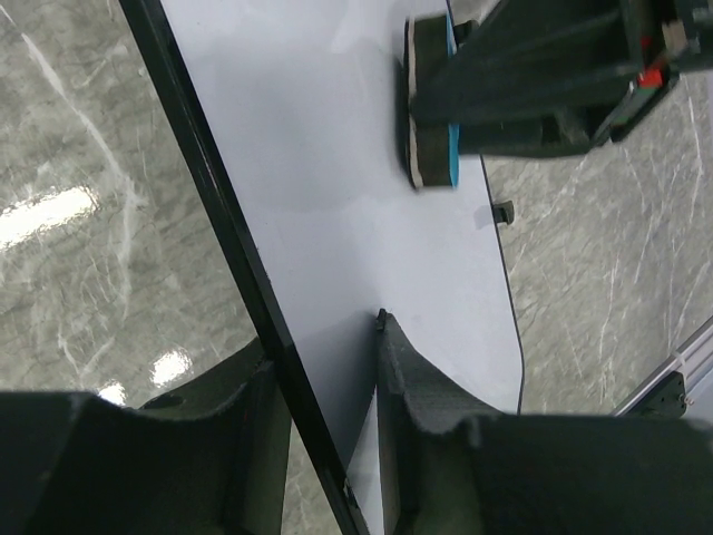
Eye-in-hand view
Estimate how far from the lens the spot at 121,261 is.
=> 265 mm
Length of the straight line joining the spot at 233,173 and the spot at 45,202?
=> 210 mm
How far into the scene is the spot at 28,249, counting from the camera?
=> 243 mm
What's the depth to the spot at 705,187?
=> 556 mm
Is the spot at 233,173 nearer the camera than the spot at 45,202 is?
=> yes
